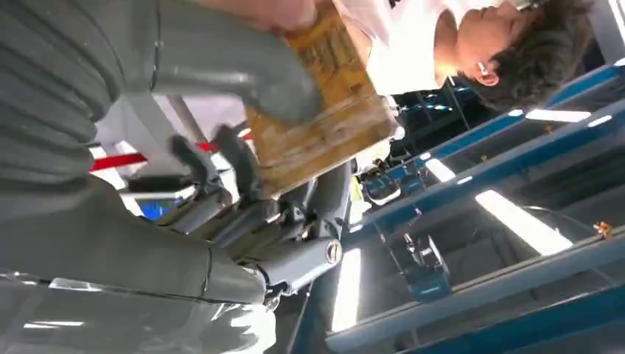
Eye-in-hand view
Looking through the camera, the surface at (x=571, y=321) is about 1.76 m away.
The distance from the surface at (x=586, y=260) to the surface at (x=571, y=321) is 0.41 m.
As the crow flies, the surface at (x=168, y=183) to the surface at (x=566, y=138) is 4.15 m.
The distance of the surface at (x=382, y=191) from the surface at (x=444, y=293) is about 0.80 m.
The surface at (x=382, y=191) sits 2.12 m from the camera.
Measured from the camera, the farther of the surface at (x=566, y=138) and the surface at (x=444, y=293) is the surface at (x=566, y=138).
